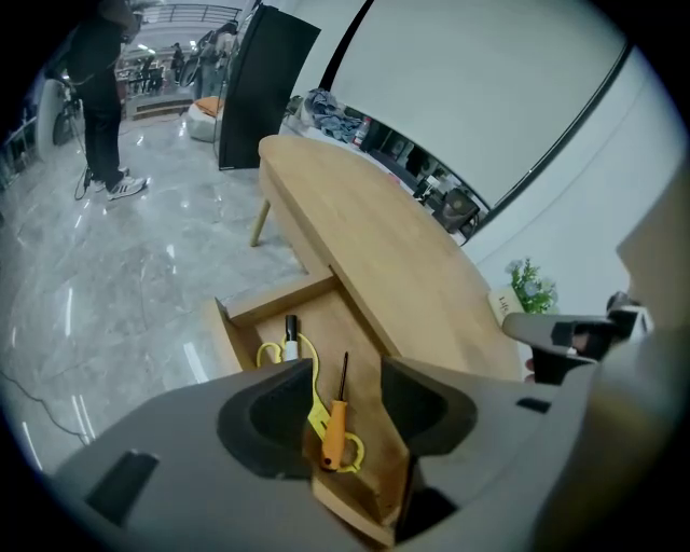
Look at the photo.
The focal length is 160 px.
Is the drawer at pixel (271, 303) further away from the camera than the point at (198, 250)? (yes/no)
no
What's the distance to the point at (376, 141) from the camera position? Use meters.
It's roughly 0.947 meters from the lens.
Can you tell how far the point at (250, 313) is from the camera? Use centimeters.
17.9 centimeters or so.
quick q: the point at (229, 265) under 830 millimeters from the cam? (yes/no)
yes
